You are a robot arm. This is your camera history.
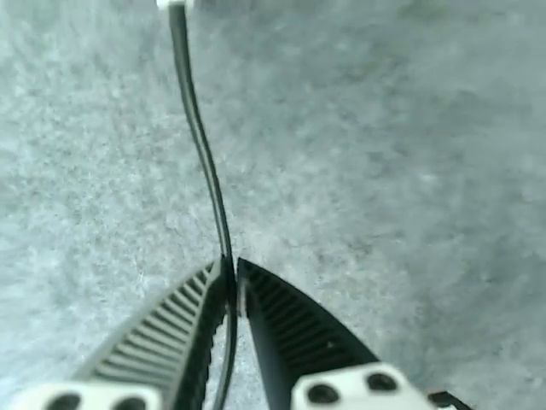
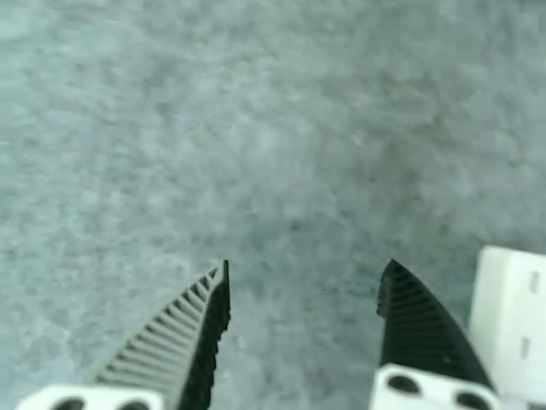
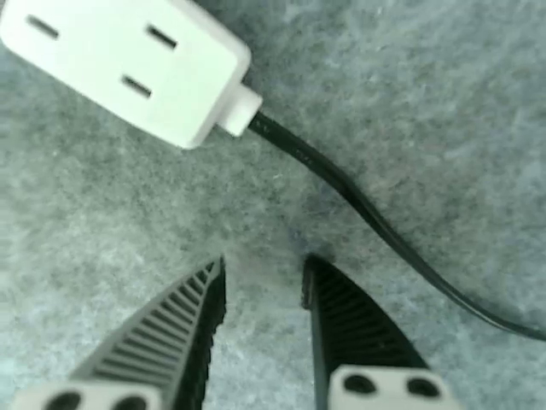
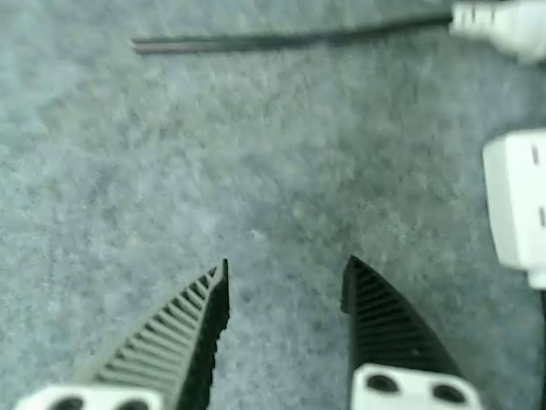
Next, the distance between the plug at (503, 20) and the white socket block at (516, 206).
5.6 cm
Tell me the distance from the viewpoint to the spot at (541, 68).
12.2 cm
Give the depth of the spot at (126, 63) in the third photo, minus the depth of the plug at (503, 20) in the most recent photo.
-3.6 cm
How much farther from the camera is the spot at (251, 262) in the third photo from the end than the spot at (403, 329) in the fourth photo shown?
4.0 cm
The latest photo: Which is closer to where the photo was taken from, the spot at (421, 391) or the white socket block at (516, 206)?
the spot at (421, 391)
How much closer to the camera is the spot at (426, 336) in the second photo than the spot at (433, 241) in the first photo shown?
8.6 cm
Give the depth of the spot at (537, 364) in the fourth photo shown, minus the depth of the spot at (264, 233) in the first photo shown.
-3.9 cm
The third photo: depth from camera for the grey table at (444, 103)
10.0 cm
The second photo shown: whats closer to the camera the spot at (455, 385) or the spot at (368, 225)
the spot at (455, 385)
